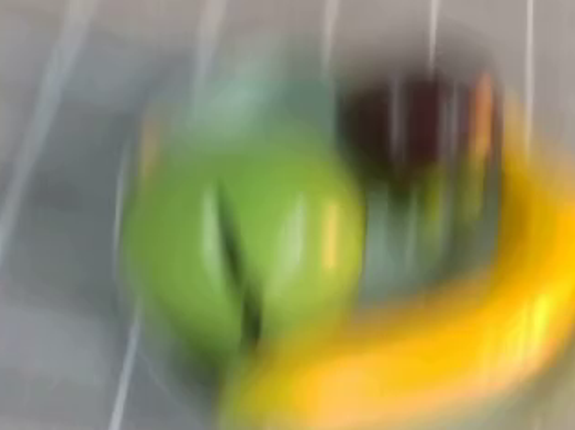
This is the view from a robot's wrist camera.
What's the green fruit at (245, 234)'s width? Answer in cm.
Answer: The green fruit at (245, 234) measures 8.0 cm across.
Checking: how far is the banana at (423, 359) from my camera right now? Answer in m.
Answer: The camera sees the banana at (423, 359) at a depth of 0.345 m.
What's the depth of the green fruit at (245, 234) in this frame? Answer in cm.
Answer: The distance between the lens and the green fruit at (245, 234) is 34.1 cm.
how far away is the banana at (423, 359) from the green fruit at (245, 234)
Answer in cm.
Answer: Between the green fruit at (245, 234) and the banana at (423, 359), the distance is 6.7 cm.
